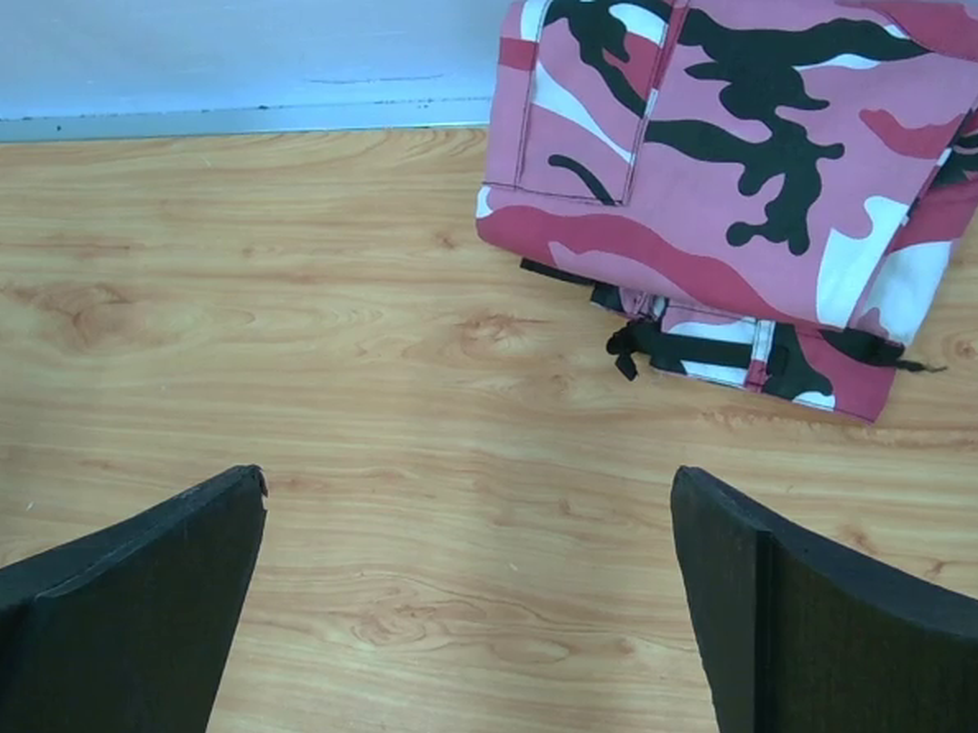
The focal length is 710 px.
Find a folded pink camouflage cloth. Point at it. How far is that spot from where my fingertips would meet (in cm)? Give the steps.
Where the fingertips would meet: pixel (464, 483), depth ≈ 14.9 cm
Folded pink camouflage cloth: pixel (773, 181), depth ≈ 36.0 cm
Ahead = object depth − fingertip depth = 36.0 − 14.9 = 21.1 cm
Right of the fingertips ≈ 14.9 cm
Down from the fingertips ≈ -12.6 cm
Total distance = √(ahead² + right² + down²) = √(21.1² + 14.9² + (-12.6)²) = 28.7 cm
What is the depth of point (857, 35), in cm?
37.1
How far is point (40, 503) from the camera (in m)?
0.49
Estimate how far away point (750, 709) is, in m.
0.10
